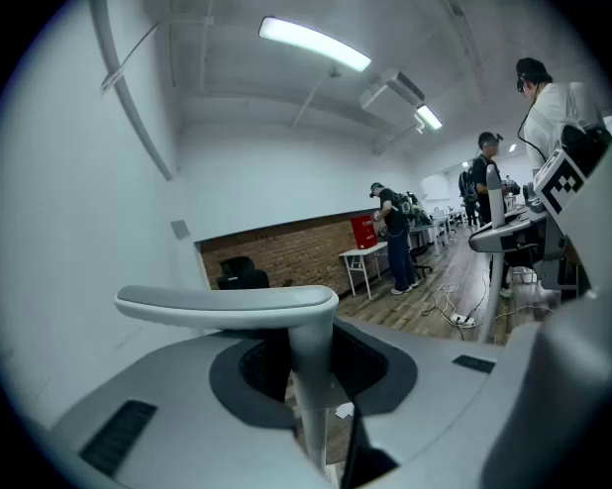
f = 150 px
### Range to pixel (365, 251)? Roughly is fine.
About 81 inches

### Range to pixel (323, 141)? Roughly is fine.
About 92 inches

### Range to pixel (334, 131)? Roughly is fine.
About 96 inches

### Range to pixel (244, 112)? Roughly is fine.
About 62 inches

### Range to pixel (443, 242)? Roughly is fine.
About 126 inches

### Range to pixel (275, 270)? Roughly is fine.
About 78 inches

